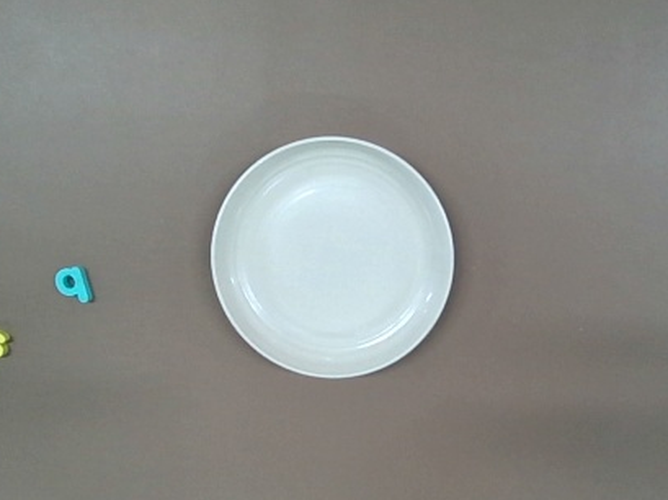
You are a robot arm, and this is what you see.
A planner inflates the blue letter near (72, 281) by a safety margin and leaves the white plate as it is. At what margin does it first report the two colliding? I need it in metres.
0.114
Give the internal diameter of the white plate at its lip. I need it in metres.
0.188
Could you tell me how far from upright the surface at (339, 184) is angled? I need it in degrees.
84
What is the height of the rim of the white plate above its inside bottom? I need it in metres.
0.015
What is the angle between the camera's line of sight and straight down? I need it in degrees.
8
